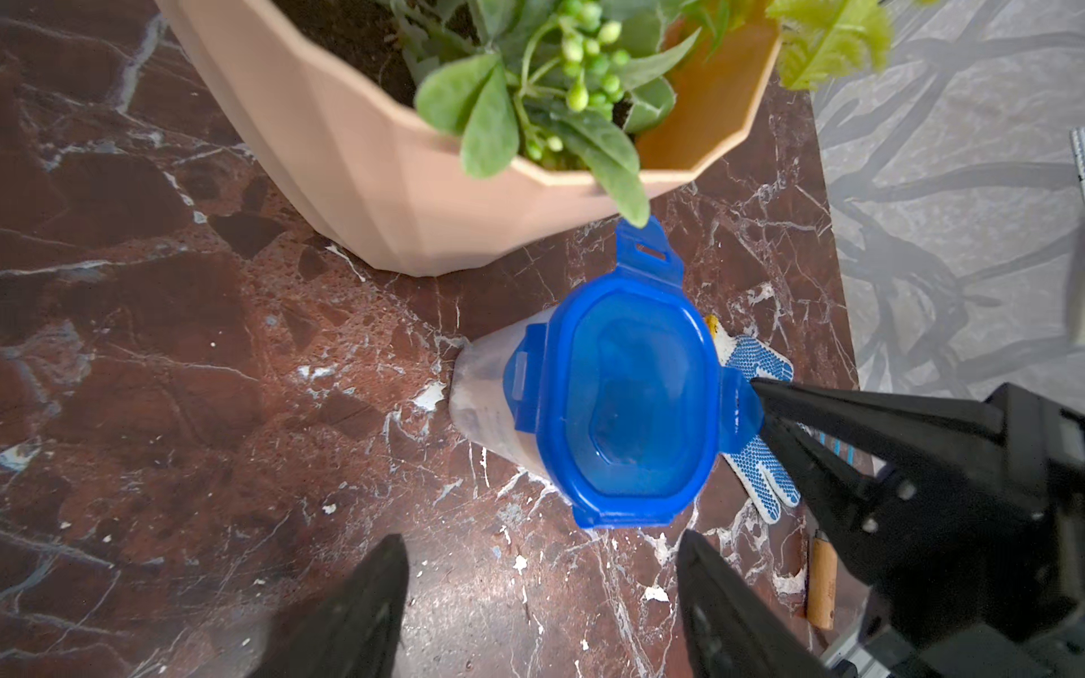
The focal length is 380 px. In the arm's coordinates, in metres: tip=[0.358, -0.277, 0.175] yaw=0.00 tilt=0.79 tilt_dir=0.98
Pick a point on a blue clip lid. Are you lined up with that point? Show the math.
Blue clip lid: at (630, 399)
Going straight down, the gripper lands at: (412, 464)
Offset right in the image ≈ 0.047 m
Offset up in the image ≈ 0.036 m
Image right, in the arm's axes = (cos(yaw), sin(yaw)) = (cos(0.00), sin(0.00)) = (1.000, 0.000)
Image up, in the arm's axes = (-sin(yaw), cos(yaw)) = (0.000, 1.000)
Move = offset right * image right + offset up * image up = 0.047 * (1.000, 0.000) + 0.036 * (0.000, 1.000) = (0.047, 0.036) m
Goal = tip + move = (0.358, -0.277) + (0.047, 0.036) = (0.405, -0.241) m
Length of the move = sqrt(0.047^2 + 0.036^2) = 0.059 m
Lined up (within 0.02 m)? 0.059 >= 0.02, so no
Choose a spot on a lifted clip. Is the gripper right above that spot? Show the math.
Lifted clip: at (742, 411)
Going straight down, the gripper lands at: (412, 464)
Offset right in the image ≈ 0.106 m
Offset up in the image ≈ 0.031 m
Image right, in the arm's axes = (cos(yaw), sin(yaw)) = (cos(0.00), sin(0.00)) = (1.000, 0.000)
Image up, in the arm's axes = (-sin(yaw), cos(yaw)) = (0.000, 1.000)
Move = offset right * image right + offset up * image up = 0.106 * (1.000, 0.000) + 0.031 * (0.000, 1.000) = (0.106, 0.031) m
Goal = tip + move = (0.358, -0.277) + (0.106, 0.031) = (0.464, -0.246) m
Length of the move = sqrt(0.106^2 + 0.031^2) = 0.110 m
Lined up (within 0.02 m)? 0.110 >= 0.02, so no
